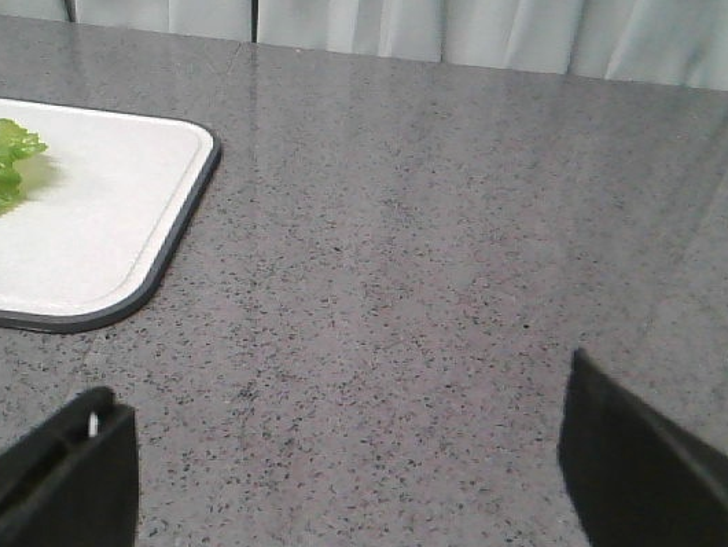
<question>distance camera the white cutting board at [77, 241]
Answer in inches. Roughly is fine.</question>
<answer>about 16 inches</answer>
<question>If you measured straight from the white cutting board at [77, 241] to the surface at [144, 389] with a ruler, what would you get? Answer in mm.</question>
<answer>about 126 millimetres</answer>
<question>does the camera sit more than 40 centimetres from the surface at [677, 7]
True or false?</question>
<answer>true</answer>
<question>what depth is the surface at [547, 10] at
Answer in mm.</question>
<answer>about 669 millimetres</answer>
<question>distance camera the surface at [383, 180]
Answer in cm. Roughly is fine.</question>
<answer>about 51 centimetres</answer>
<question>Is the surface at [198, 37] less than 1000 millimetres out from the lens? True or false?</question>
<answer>true</answer>
